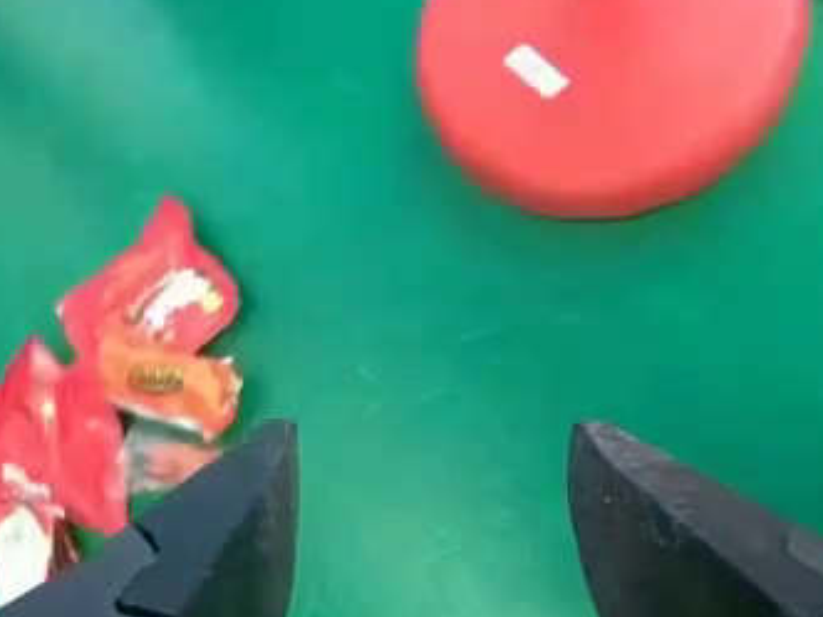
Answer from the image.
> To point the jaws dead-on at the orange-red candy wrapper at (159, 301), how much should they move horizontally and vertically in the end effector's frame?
Left by 4.2 inches; down by 2.2 inches
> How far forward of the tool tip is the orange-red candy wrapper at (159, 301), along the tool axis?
9.6 inches
